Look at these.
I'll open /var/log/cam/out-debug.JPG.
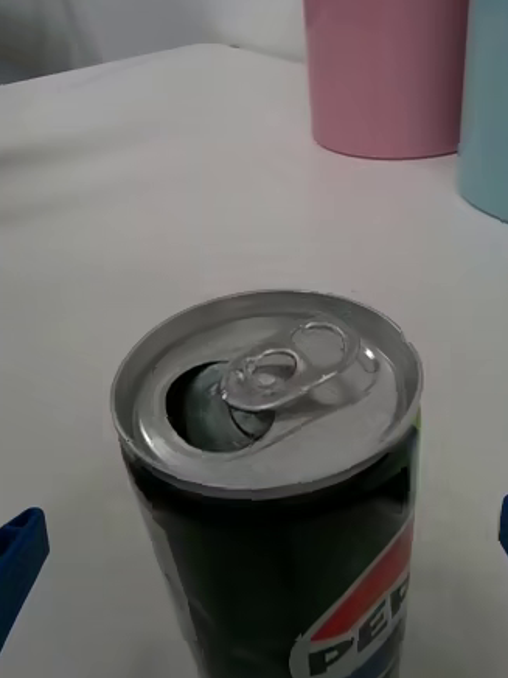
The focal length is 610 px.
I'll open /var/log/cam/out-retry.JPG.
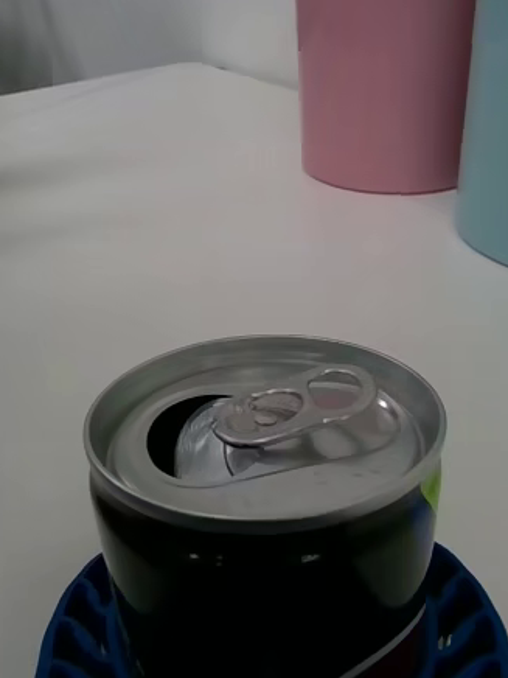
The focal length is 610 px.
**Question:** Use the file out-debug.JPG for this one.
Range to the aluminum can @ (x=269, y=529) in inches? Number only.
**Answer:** 3.5

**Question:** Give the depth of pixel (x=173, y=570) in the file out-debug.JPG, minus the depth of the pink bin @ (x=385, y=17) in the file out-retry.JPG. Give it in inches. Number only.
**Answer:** -10.6

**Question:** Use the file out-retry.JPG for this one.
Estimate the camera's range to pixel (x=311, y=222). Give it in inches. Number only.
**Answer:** 16.3

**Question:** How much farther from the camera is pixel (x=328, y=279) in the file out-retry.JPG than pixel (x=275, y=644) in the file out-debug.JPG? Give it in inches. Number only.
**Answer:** 9.5

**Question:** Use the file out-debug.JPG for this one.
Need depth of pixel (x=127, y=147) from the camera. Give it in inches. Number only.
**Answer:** 21.6

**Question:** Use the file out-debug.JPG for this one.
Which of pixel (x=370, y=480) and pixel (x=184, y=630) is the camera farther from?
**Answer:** pixel (x=184, y=630)

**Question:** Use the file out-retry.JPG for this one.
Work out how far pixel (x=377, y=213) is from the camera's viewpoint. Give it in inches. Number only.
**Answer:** 16.5

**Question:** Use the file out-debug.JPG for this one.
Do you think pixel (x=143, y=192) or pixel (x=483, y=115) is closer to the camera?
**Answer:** pixel (x=483, y=115)

